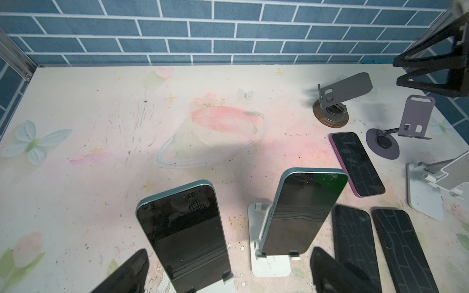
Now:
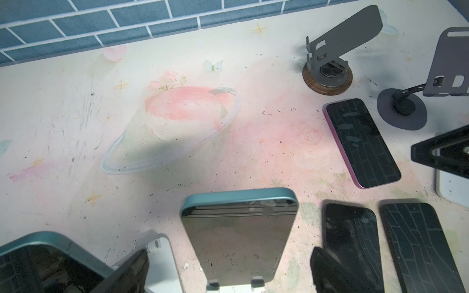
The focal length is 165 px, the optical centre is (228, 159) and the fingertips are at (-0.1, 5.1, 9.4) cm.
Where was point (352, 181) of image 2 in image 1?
[352, 191]
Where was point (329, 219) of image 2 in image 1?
[338, 217]
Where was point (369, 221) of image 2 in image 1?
[366, 220]
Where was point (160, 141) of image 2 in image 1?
[205, 146]
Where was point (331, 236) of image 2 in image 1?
[340, 229]
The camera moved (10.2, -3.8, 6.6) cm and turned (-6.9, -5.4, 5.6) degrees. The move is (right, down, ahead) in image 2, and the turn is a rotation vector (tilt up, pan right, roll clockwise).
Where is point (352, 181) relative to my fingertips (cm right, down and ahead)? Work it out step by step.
Same point in image 1: (352, 191)
Lens distortion: small
Corrected for the turn = (352, 191) rotated by (6.9, 5.4, -5.6) degrees = (378, 159)
Shift in x = 378 - 352 = 26 px
Pixels from centre = 378 - 228 = 150 px
Depth = (focal length * move right - pixels from centre * move ahead) / shift = (165 * 10.2 - 150 * 6.6) / 26 = (1683 - 990) / 26 = 693 / 26 = 26.7 cm
Right of the camera ≈ 20.3 cm
Down from the camera ≈ 3.2 cm
From the fingertips = (right, down, depth) - fingertips = (20.3, 3.2, 26.7) - (-0.1, 5.1, 9.4) = (20.4, -1.9, 17.3) cm
Is that point where the fingertips would close? no
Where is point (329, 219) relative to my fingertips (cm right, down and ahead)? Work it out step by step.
Same point in image 1: (338, 217)
Lens distortion: small
Corrected for the turn = (338, 217) rotated by (6.9, 5.4, -5.6) degrees = (363, 187)
Shift in x = 363 - 329 = 34 px
Pixels from centre = 363 - 228 = 135 px
Depth = (focal length * move right - pixels from centre * move ahead) / shift = (165 * 10.2 - 135 * 6.6) / 34 = (1683 - 891) / 34 = 792 / 34 = 23.3 cm
Right of the camera ≈ 14.5 cm
Down from the camera ≈ 7.9 cm
From the fingertips = (right, down, depth) - fingertips = (14.5, 7.9, 23.3) - (-0.1, 5.1, 9.4) = (14.6, 2.8, 13.9) cm
Is that point where the fingertips would close? no
